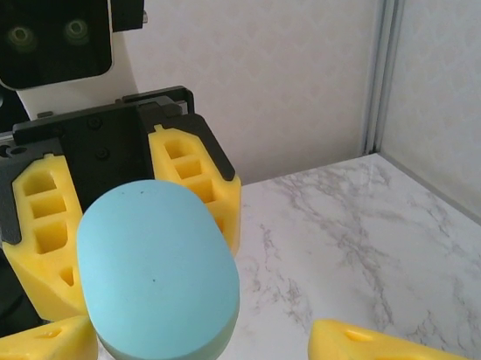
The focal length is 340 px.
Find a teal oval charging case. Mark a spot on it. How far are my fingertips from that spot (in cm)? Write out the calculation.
Where the fingertips would meet: pixel (206, 328), depth ≈ 9.4 cm
Teal oval charging case: pixel (161, 284), depth ≈ 8.4 cm
Ahead = object depth − fingertip depth = 8.4 − 9.4 = -1.0 cm
Right of the fingertips ≈ -1.1 cm
Down from the fingertips ≈ -1.5 cm
Distance = √(ahead² + right² + down²) = √((-1.0)² + (-1.1)² + (-1.5)²) = 2.1 cm
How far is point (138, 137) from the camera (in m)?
0.161
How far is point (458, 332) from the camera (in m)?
0.423
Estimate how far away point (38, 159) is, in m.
0.131
